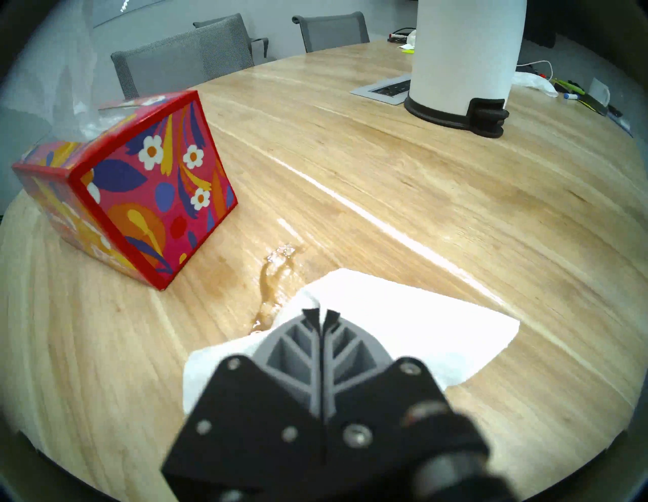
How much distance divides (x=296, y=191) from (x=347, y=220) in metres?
0.073

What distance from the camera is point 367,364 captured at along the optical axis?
81 millimetres

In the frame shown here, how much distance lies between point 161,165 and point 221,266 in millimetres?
93

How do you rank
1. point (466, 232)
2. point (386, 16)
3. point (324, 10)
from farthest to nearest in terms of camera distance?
point (324, 10)
point (386, 16)
point (466, 232)

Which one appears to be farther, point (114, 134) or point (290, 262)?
point (290, 262)

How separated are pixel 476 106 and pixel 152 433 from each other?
51.7cm

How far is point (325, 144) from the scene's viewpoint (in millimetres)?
342

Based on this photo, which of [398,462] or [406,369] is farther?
[406,369]

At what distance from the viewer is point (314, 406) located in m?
0.064

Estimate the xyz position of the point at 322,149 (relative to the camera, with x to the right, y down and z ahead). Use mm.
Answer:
(0, -138, 333)

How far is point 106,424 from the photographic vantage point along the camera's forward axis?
0.420 feet

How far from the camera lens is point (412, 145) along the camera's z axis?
329 millimetres

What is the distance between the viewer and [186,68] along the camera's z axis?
0.689 m

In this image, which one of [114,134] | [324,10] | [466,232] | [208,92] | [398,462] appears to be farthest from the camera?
[324,10]

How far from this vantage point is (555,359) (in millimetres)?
140

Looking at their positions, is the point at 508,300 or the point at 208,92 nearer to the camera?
the point at 508,300

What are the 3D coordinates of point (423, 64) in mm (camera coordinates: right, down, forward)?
(159, -292, 346)

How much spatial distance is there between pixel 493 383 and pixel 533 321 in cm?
6.2

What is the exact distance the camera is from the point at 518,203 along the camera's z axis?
0.799 ft

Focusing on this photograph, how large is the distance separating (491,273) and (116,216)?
28.2cm

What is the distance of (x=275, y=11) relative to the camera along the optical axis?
1.626 metres

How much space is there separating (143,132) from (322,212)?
16.3 centimetres

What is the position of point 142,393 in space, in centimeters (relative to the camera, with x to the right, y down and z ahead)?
(-12.4, 9.9, 14.5)
